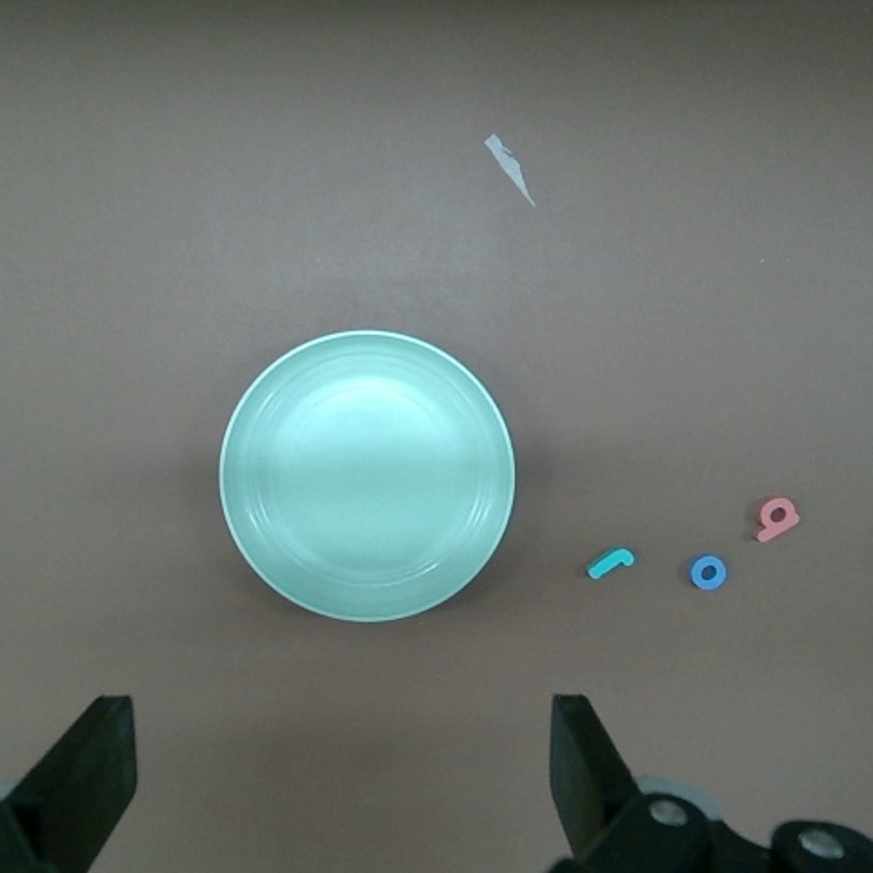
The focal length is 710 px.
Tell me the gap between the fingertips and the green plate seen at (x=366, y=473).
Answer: 13.1 inches
